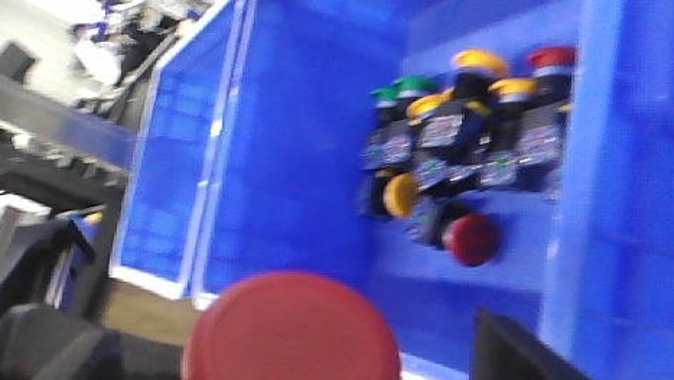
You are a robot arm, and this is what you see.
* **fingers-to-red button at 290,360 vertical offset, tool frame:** up by 0.1 cm
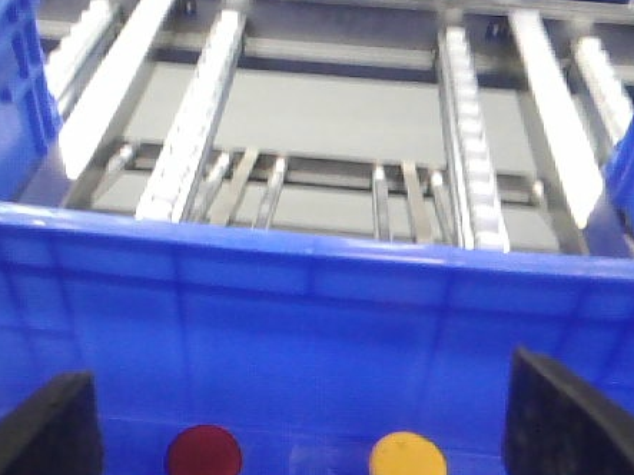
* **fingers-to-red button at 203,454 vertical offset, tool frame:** down by 16.4 cm
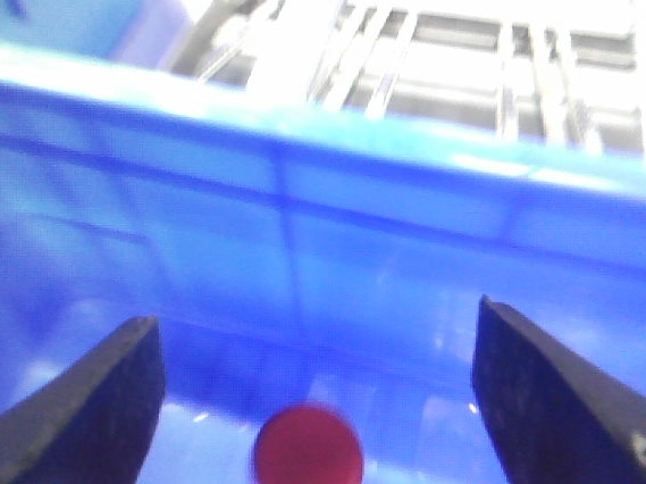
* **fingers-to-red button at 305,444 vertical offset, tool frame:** down by 7.7 cm
